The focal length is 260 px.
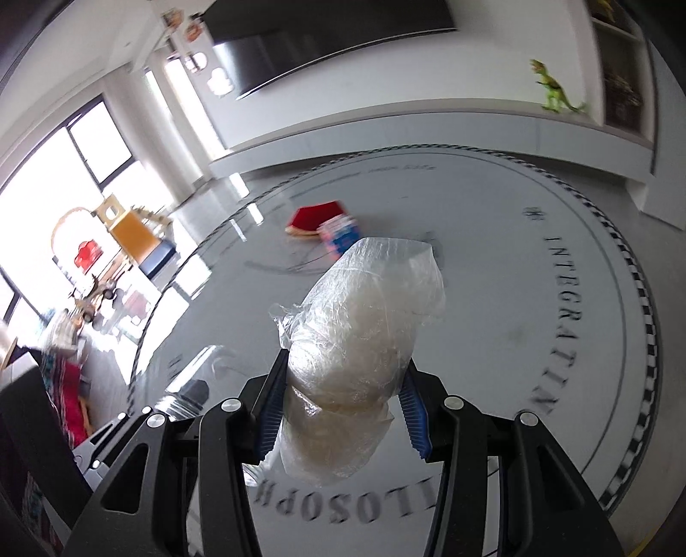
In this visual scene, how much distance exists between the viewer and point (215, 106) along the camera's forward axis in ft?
5.927

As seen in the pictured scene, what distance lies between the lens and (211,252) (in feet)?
1.600

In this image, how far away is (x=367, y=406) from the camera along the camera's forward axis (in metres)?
0.094

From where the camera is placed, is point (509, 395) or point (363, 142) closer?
point (509, 395)

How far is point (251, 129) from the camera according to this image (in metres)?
1.882

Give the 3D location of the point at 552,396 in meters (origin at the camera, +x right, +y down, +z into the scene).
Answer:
(0.163, 0.083, 0.143)

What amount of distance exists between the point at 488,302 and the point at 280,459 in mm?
233

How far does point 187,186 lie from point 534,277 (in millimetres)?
3759

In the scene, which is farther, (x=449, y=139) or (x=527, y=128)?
(x=449, y=139)

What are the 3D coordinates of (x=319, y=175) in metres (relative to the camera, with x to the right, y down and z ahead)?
(-0.052, -0.259, 0.561)

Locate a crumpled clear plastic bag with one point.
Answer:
[365, 326]

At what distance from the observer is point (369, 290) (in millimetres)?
102

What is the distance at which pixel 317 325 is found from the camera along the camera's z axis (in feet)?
0.336

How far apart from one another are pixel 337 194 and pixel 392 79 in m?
1.194

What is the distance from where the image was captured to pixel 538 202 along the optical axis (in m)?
0.284

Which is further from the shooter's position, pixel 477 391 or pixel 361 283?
pixel 477 391

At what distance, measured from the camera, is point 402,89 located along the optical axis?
1.115 metres

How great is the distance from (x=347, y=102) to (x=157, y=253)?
1.878m
